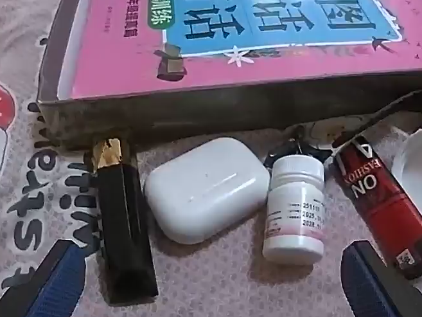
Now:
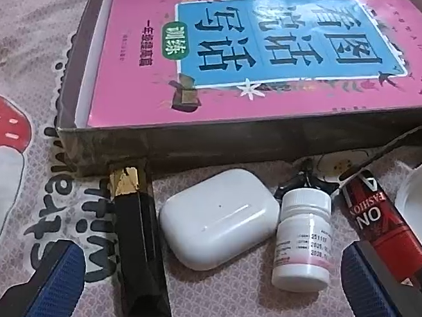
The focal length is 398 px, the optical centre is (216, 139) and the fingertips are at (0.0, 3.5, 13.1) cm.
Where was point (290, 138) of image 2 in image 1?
[280, 104]
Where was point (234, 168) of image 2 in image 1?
[221, 136]
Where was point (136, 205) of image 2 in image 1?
[119, 178]
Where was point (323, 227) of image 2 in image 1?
[315, 195]
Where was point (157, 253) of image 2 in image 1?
[142, 229]
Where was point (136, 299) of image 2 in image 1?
[120, 275]
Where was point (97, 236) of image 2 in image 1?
[81, 211]
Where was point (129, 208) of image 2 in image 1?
[113, 182]
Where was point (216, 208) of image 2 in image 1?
[203, 178]
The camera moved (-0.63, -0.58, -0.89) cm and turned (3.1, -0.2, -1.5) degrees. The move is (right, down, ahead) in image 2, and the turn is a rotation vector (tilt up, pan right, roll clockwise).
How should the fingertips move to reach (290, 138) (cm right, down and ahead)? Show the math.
Same point in image 1: (280, 104)
Lens distortion: small
Without the rotation = (280, 104) rotated by (-3.1, 0.2, 1.5) degrees = (282, 127)
Parallax in y = 127 - 138 = -11 px
Pixels from centre = 127 - 139 = -12 px
Depth = (focal length × move down - pixels from centre × move ahead) / parallax = (398 × (-0.58) - (-12) × (-0.89)) / (-11) = (-230.84 - 10.68) / (-11) = -241.52 / (-11) = 22.0 cm
Right of the camera = (x - centre x) × depth / focal length = (290 - 216) × 22.0 / 398 = 4.1 cm
Down from the camera = (y - centre y) × depth / focal length = (138 - 139) × 22.0 / 398 = -0.1 cm
From the fingertips = (right, down, depth) - fingertips = (4.1, -0.1, 22.0) - (0.0, 3.5, 13.1) = (4.1, -3.6, 8.9) cm
Between the fingers? no
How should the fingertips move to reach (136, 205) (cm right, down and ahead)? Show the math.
Same point in image 1: (119, 178)
Lens distortion: small
Without the rotation = (119, 178) rotated by (-3.1, 0.2, 1.5) degrees = (119, 197)
Parallax in x = 119 - 136 = -17 px
Pixels from centre = 119 - 216 = -97 px
Depth = (focal length × move right - pixels from centre × move ahead) / parallax = (398 × (-0.63) - (-97) × (-0.89)) / (-17) = (-250.74 - 86.33) / (-17) = -337.07 / (-17) = 19.8 cm
Right of the camera = (x - centre x) × depth / focal length = (136 - 216) × 19.8 / 398 = -4.0 cm
Down from the camera = (y - centre y) × depth / focal length = (205 - 139) × 19.8 / 398 = 3.3 cm
From the fingertips = (right, down, depth) - fingertips = (-4.0, 3.3, 19.8) - (0.0, 3.5, 13.1) = (-4.0, -0.2, 6.7) cm
Between the fingers? no
